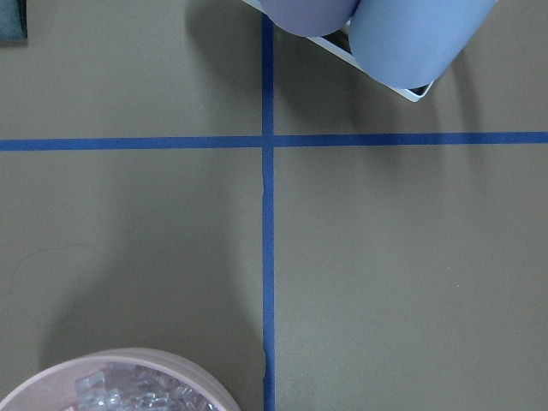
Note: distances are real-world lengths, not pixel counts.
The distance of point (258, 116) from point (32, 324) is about 274mm.
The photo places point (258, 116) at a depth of 349mm.
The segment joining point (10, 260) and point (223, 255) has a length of 192mm.
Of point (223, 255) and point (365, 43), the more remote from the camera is point (223, 255).
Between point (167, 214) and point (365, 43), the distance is 212mm.
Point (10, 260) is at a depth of 354mm.
